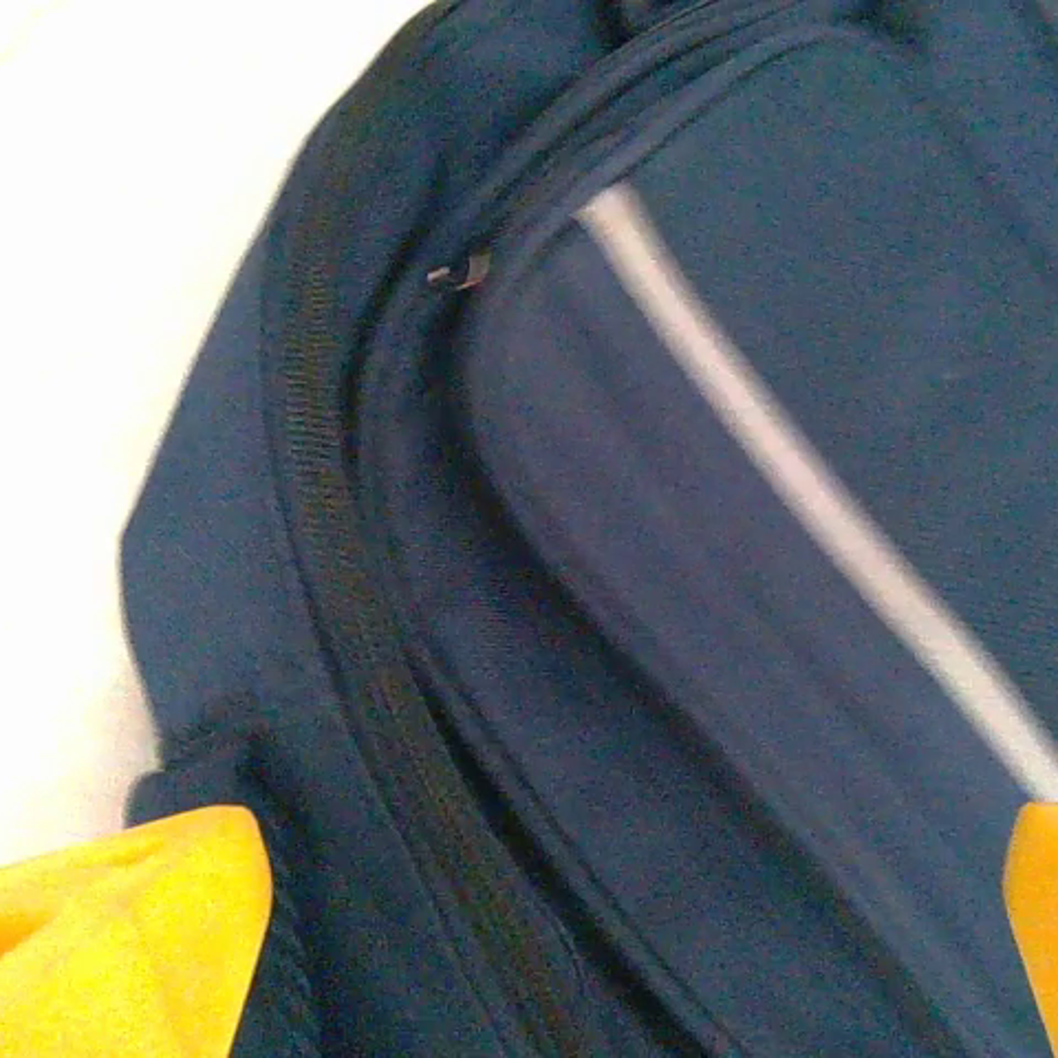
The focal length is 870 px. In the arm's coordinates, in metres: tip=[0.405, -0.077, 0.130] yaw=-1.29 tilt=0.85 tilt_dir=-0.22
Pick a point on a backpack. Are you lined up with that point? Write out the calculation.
Backpack: pixel (741, 457)
Going straight down, the gripper lands at: (479, 815)
Offset right in the picture ≈ 0.050 m
Offset up in the picture ≈ 0.067 m
Picture right, in the arm's axes = (cos(yaw), sin(yaw)) = (cos(-1.29), sin(-1.29)) = (0.277, -0.961)
Picture up, in the arm's axes = (-sin(yaw), cos(yaw)) = (0.961, 0.277)
Move = offset right × picture right + offset up × picture up = 0.050 × (0.277, -0.961) + 0.067 × (0.961, 0.277) = (0.078, -0.029) m
Target = tip + move = (0.405, -0.077) + (0.078, -0.029) = (0.483, -0.106) m
Distance to move = √(0.078² + (-0.029)²) = 0.083 m
Lined up (within 0.02 m)? 0.083 ≥ 0.02, so no
